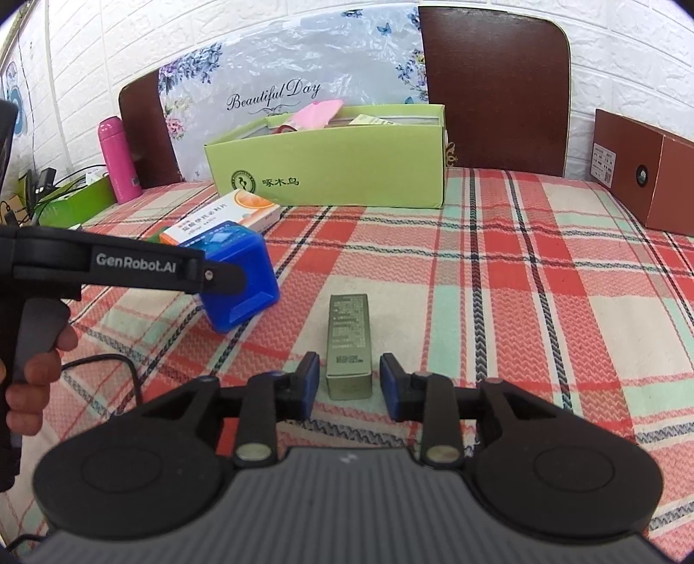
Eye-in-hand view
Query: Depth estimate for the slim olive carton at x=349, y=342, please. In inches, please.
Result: That's 5.8 in.
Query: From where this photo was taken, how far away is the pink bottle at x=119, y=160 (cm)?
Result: It's about 52.3 cm away.
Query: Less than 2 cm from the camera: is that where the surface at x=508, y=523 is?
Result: nope
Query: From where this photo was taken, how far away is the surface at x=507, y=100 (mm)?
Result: It's about 351 mm away.
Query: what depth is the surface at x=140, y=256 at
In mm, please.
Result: Somewhere near 100 mm.
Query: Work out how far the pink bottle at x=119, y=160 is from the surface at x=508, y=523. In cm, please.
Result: My estimate is 76.5 cm.
